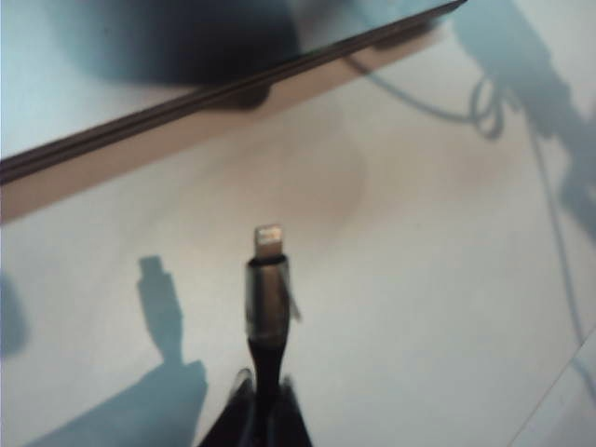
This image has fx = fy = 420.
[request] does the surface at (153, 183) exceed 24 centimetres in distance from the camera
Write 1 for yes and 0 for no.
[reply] 0
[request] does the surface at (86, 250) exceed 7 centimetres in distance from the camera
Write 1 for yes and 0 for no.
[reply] 1
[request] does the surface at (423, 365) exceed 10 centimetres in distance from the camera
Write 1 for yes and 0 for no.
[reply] 1
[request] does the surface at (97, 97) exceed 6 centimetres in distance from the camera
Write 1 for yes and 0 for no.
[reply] 1
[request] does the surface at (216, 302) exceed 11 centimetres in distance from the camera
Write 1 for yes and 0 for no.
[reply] 1
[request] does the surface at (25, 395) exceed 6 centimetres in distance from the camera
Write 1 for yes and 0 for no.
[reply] 1
